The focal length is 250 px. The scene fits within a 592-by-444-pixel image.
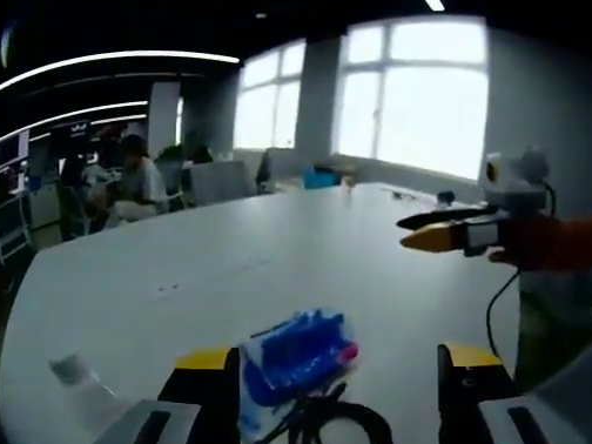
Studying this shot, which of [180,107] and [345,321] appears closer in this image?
[345,321]

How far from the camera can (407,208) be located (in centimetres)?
119.8

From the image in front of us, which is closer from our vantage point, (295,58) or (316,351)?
(316,351)

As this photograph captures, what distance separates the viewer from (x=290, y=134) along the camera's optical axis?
3.394 metres

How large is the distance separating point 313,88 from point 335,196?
2267mm

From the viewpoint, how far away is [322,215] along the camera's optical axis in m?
0.987

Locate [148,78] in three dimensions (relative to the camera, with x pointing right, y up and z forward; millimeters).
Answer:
(-3192, 3033, 3909)

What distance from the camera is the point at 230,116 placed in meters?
4.366

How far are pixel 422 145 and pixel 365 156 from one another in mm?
674

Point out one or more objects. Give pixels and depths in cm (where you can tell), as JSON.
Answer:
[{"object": "blurred clear bottle", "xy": [79, 376]}, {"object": "blue packet", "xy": [290, 352], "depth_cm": 28.3}, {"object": "white table", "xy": [226, 270], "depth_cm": 54.6}]

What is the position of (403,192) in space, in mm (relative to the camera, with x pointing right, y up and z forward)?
(764, 226, 1668)

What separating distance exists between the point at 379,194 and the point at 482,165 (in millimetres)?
1212

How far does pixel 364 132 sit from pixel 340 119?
15.32 inches

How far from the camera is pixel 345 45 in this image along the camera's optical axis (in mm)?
2502

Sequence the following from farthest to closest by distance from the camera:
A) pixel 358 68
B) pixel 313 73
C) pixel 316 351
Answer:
1. pixel 313 73
2. pixel 358 68
3. pixel 316 351

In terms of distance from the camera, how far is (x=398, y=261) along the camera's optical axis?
61.1 cm

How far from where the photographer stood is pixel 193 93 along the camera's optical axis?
5355 millimetres

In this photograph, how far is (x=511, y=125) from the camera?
1.430 metres
